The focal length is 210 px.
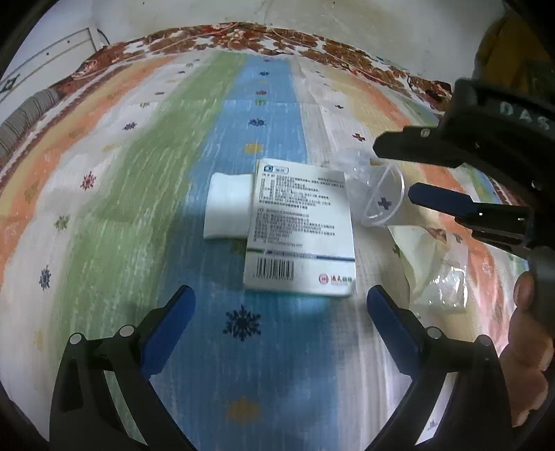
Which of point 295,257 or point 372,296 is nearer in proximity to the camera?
point 372,296

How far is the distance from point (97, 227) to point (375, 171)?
297 millimetres

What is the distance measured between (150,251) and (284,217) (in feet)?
0.332

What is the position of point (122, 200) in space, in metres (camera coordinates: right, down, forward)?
(-0.143, -0.027, 0.153)

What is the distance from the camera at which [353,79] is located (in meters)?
0.502

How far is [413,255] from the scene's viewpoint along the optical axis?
5.97 inches

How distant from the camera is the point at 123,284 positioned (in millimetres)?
116

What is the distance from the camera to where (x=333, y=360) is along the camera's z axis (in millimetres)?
115

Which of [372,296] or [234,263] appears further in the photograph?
[234,263]

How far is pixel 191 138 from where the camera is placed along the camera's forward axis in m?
0.213

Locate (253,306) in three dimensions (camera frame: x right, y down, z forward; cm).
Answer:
(-1.8, 4.9, 12.9)

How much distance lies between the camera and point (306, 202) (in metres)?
0.145

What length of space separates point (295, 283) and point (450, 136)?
4.39 inches

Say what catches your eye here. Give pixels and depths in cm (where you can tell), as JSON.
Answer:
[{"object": "crinkled wrapper", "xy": [435, 270], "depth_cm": 12.7}, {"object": "clear cup", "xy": [379, 198]}, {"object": "striped cloth", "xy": [146, 194], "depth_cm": 16.1}, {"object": "folded tissue", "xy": [227, 208], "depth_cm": 16.5}, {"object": "white box", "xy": [300, 235], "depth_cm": 13.3}]

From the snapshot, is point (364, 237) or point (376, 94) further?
point (376, 94)

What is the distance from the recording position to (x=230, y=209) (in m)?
0.165

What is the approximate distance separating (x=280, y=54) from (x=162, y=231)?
672 mm

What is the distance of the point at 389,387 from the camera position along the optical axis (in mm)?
104
